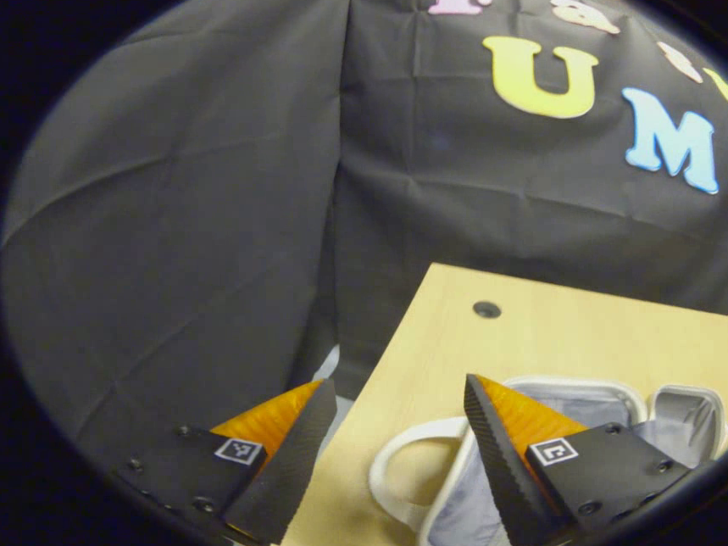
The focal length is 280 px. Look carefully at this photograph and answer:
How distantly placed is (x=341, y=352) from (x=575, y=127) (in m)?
1.468

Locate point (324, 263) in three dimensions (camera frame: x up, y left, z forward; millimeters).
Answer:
(44, 162, 1090)

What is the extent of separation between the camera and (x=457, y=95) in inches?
25.16

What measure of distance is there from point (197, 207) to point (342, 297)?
0.775 meters

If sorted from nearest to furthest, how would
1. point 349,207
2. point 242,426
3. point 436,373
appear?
1. point 242,426
2. point 436,373
3. point 349,207

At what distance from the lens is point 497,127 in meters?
0.636

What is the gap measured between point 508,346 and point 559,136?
701mm

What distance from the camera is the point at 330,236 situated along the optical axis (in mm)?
1064

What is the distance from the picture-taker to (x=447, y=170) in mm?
778

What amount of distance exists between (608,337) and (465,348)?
1.151 ft

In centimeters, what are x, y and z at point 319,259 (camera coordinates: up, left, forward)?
(6.1, 17.6, 104.2)

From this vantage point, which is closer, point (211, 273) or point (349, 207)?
point (211, 273)

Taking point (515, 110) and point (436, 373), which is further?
point (515, 110)

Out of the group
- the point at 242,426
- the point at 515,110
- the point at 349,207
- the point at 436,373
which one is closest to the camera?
the point at 242,426

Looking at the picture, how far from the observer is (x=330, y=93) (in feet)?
2.579

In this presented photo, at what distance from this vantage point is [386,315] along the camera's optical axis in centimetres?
113.7

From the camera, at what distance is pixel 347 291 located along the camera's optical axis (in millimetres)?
1162

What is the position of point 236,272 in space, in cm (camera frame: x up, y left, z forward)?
(0.1, 35.2, 69.1)

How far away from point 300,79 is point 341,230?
0.661 meters

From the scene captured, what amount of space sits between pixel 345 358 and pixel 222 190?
3.493 feet

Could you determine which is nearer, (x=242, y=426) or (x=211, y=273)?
(x=242, y=426)

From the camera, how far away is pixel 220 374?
66.9cm

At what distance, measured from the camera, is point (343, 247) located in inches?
42.09
